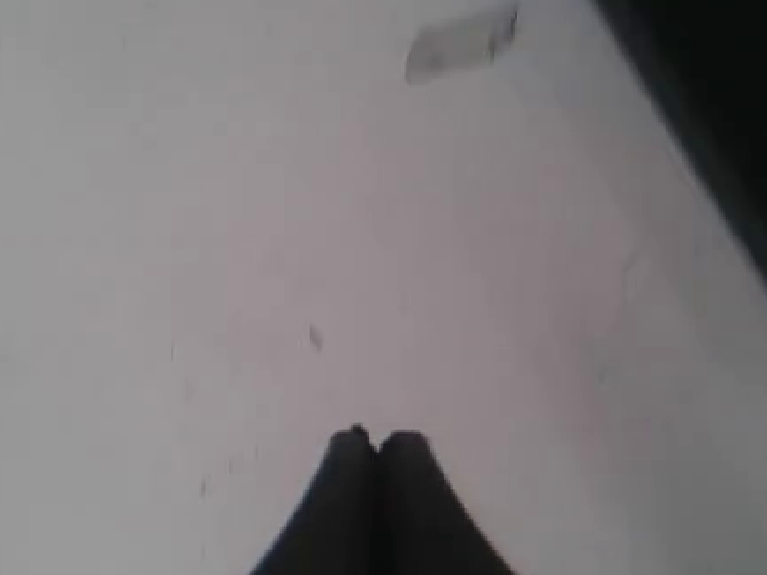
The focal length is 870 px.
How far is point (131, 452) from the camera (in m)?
0.326
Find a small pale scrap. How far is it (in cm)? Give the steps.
Position in the image: (461, 41)
Opposite edges: (406, 61), (516, 27)
Size in the image = √((516 − 406)² + (61 − 27)²) = 115 px
Actual size ≈ 4.9 cm
Distance = focal length × actual size / size in the image = 870 × 4.9 / 115 = 37.1 cm
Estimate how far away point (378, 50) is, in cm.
38.0
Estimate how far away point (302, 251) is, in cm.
34.9
